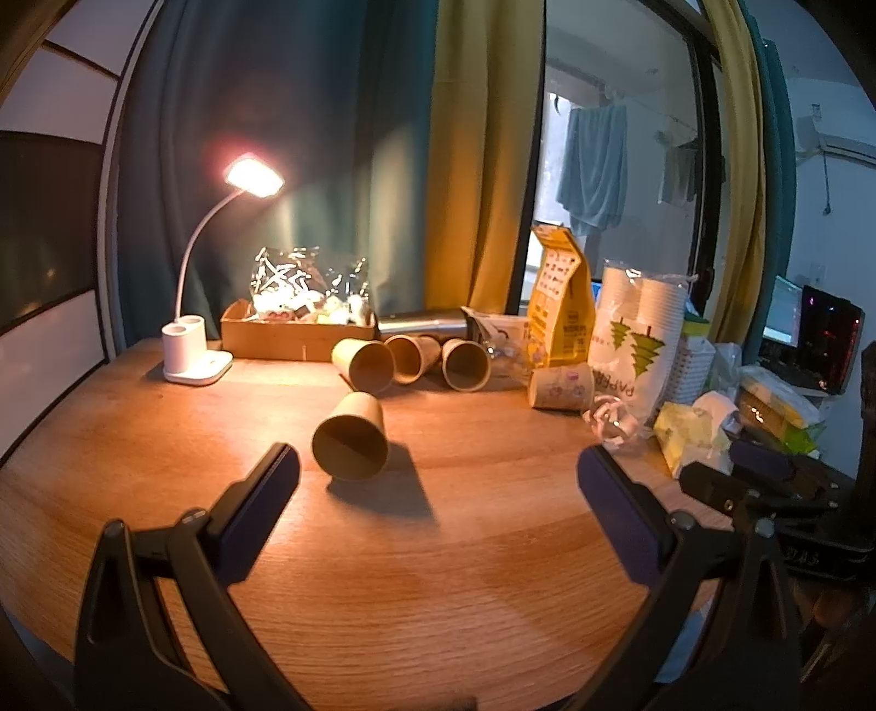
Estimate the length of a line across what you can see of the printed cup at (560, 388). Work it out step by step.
Real size ~ 6.2 cm
Endpoints: (560, 366), (560, 411)
Size in pixels = 411 - 366 = 45 px
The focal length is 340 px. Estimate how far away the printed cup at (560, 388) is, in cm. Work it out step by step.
Distance from the camera = focal length * real size / size in pixels = 340 * 6.2 / 45 = 46.8 cm
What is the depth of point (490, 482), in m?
0.310
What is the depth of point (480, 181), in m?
0.522
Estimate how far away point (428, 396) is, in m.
0.468
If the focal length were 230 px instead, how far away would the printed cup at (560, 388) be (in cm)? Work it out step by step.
Distance from the camera = focal length * real size / size in pixels = 230 * 6.2 / 45 = 31.7 cm
